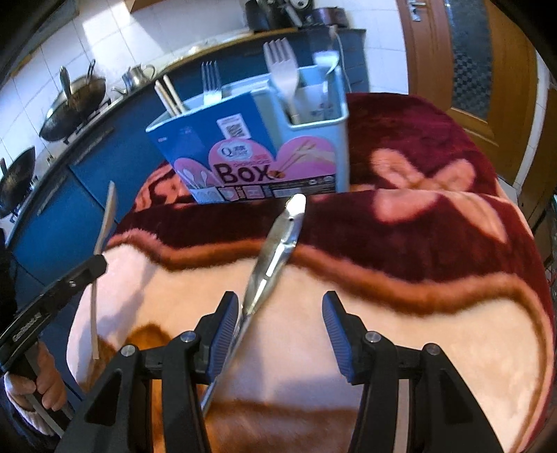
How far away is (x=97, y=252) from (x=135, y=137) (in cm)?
51.6

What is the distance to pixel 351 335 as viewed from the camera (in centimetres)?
7.8

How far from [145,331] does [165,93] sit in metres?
0.26

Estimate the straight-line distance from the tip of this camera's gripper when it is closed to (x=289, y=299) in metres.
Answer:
0.02

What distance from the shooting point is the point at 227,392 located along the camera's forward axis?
0.11 metres

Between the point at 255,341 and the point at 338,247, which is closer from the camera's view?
the point at 255,341

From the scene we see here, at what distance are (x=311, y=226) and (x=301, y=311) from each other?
0.07 metres

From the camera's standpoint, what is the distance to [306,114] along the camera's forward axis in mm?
184

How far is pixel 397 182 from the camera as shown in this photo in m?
0.21

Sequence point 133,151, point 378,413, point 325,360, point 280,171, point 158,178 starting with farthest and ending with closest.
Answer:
1. point 133,151
2. point 158,178
3. point 280,171
4. point 325,360
5. point 378,413

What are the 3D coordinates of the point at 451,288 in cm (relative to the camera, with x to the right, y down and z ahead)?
(12.1, 3.3, 11.1)

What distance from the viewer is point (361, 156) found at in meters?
0.22

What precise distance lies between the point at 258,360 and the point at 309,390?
0.127 feet

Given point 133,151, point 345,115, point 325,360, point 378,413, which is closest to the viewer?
point 378,413

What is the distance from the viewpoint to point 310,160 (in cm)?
16.9

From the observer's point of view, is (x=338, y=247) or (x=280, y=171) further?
(x=280, y=171)

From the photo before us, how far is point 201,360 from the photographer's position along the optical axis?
0.07m

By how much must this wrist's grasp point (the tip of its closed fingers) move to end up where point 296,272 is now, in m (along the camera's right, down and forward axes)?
(0.011, -0.014, 0.026)

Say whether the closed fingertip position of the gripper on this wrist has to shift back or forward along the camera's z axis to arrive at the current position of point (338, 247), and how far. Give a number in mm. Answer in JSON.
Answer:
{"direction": "forward", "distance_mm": 29}

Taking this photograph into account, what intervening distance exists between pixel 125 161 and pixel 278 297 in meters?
0.62

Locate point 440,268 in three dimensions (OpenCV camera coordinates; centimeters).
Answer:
(11.7, 1.9, 12.2)

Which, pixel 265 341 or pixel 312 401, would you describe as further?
pixel 265 341

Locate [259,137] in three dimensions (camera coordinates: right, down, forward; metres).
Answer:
(-0.015, -0.081, 0.150)

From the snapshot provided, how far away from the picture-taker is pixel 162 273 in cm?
19.4

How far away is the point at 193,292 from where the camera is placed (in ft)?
0.56

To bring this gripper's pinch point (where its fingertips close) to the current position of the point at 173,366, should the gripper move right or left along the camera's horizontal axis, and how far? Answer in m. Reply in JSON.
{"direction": "left", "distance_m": 0.038}

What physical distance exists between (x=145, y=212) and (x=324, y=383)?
31.8 cm
